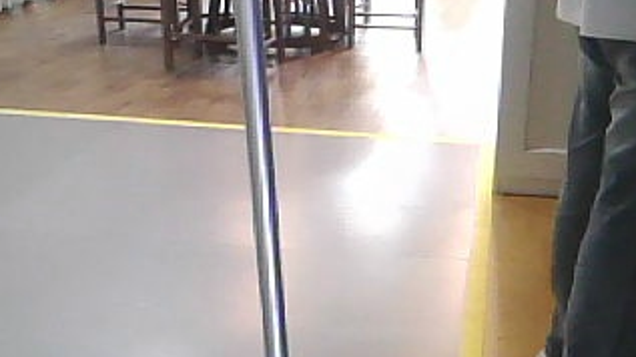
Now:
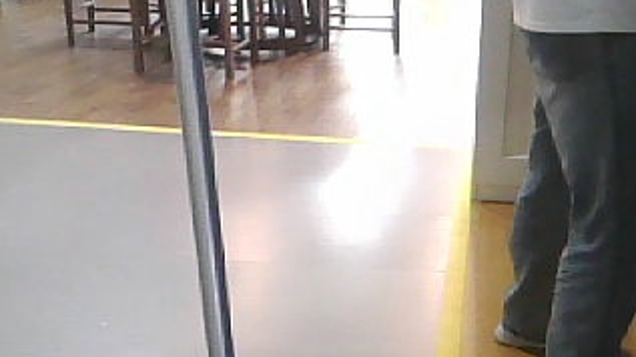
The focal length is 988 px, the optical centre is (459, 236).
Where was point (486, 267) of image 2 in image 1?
[507, 256]
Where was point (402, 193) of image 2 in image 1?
[425, 186]
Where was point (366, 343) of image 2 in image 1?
[392, 327]
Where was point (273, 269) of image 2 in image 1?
[302, 257]
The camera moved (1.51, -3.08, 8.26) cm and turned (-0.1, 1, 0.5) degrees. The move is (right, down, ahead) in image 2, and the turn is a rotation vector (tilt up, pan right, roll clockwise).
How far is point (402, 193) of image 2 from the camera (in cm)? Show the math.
Same point in image 1: (425, 186)
Lens distortion: small
With the camera's turn undone = (425, 186) rotated by (0.1, -1, -0.5) degrees = (407, 185)
Parallax in y = 185 - 193 = -8 px, too small to triangulate
Depth ~ 309.7 cm
